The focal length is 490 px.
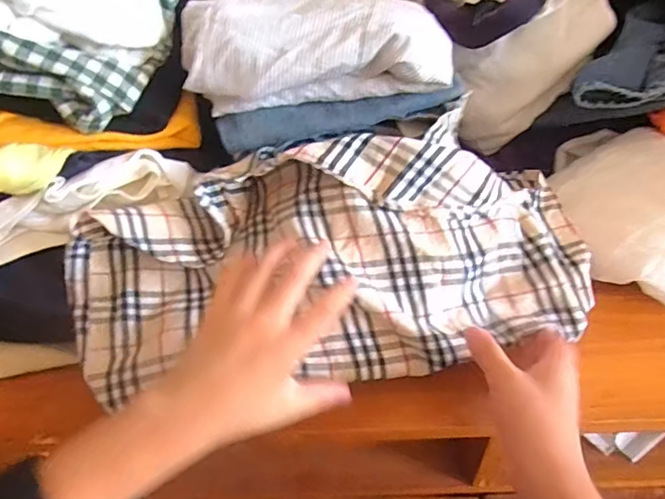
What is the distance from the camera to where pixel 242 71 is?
364mm

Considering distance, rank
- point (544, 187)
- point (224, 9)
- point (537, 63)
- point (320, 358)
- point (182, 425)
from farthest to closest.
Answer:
point (537, 63)
point (544, 187)
point (224, 9)
point (320, 358)
point (182, 425)

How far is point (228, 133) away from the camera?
396 mm

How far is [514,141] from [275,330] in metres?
0.411

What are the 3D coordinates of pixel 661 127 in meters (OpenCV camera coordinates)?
(0.298, -0.111, 0.444)

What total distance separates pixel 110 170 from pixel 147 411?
8.42 inches

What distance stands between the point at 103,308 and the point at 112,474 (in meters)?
0.148

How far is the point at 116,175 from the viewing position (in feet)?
1.251

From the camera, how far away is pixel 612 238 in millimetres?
401

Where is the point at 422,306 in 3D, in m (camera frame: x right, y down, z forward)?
(0.064, 0.040, 0.347)

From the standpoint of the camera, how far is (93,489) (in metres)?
0.232

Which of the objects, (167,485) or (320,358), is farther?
(167,485)

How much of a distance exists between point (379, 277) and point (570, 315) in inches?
5.86

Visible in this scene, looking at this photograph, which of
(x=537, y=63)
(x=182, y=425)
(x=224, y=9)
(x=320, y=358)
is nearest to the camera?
(x=182, y=425)

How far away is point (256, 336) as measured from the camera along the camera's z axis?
0.906 ft

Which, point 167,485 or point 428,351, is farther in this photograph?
point 167,485

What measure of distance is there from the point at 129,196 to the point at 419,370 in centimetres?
25.9

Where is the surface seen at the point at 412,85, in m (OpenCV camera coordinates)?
(0.064, -0.131, 0.388)

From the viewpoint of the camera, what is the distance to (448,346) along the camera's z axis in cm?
33.7

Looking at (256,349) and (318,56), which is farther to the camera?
(318,56)

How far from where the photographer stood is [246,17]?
371 mm

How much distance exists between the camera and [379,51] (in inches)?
14.33

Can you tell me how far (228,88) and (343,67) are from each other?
0.090 m
